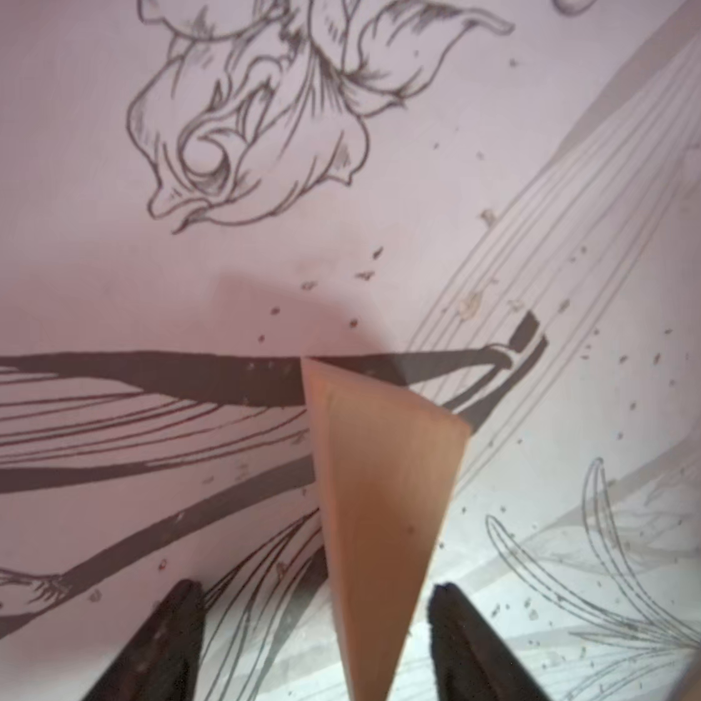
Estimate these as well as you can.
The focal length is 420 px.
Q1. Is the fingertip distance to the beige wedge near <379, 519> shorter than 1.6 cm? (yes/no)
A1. no

